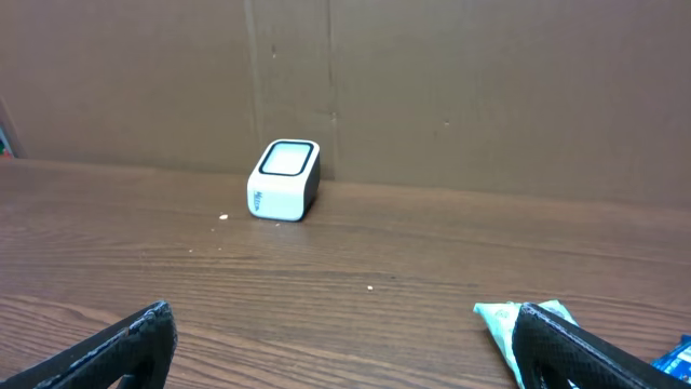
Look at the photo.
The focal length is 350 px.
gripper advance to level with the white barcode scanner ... 40.6 cm.
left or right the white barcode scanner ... Left.
